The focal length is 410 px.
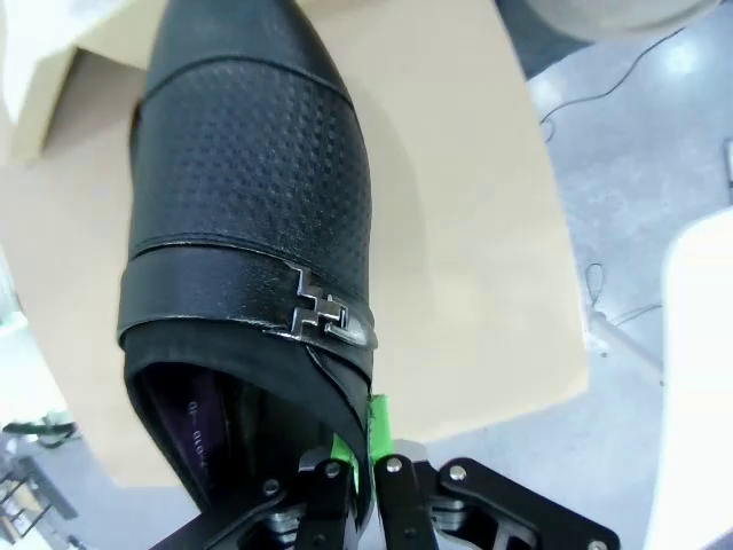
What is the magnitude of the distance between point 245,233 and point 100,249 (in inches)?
13.82

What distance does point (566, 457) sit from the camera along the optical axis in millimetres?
1389

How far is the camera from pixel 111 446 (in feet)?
1.416

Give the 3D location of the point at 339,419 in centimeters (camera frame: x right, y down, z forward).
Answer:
(-0.7, 3.5, 10.7)

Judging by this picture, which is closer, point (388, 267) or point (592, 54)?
point (388, 267)

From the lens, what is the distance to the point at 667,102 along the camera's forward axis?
1042 millimetres

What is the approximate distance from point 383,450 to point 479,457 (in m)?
1.481

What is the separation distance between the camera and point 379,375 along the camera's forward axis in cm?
37.0

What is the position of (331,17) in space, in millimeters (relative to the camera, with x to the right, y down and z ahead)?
(-28, -219, 293)

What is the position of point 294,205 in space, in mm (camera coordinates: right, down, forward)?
(-20, -23, 115)

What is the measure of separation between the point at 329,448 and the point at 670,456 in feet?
1.635

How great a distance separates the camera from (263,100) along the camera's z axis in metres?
0.117

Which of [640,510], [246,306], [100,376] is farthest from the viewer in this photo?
[640,510]

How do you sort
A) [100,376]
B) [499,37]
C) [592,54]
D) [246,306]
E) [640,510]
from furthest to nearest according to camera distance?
1. [640,510]
2. [592,54]
3. [100,376]
4. [499,37]
5. [246,306]

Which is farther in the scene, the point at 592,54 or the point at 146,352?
the point at 592,54

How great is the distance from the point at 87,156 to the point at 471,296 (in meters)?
0.391

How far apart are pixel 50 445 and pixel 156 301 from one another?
2.512ft

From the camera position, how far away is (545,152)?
311 mm

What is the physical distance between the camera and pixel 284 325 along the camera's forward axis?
0.335ft

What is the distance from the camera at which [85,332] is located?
391 mm

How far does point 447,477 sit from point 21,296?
538mm

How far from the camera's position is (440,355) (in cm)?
36.2

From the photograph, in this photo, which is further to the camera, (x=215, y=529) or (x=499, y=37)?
(x=499, y=37)
